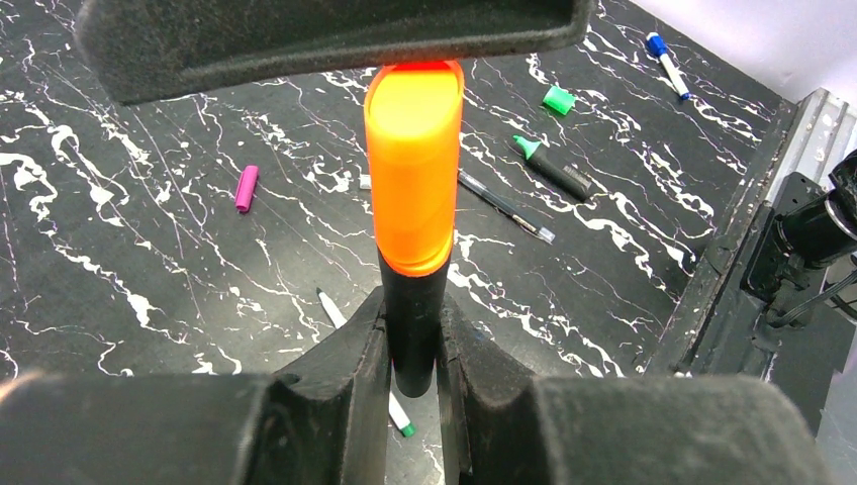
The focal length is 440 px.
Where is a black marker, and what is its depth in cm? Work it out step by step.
Location: (543, 161)
Opposite edges: (513, 138), (589, 194)
Span in pixels = sqrt((589 - 513)^2 + (194 - 138)^2) = 94 px
True span: about 9.7 cm
Distance = focal length * true span / span in pixels = 440 * 9.7 / 94 = 45.4 cm
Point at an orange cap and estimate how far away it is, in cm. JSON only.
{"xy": [411, 110], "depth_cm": 6.7}
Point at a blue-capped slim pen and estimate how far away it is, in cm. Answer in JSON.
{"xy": [656, 44], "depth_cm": 57.5}
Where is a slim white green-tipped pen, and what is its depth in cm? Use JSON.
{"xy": [405, 428], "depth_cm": 32.0}
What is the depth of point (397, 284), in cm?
9.3
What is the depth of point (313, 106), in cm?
44.3
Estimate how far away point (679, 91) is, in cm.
55.3
